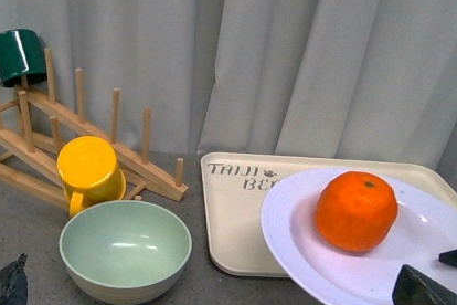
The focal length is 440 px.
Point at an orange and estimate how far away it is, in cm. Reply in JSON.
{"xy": [357, 207], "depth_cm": 43.7}
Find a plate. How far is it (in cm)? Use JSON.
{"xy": [354, 284], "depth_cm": 45.4}
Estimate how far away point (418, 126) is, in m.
0.692
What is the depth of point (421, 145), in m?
0.711
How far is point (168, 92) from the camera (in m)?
0.679
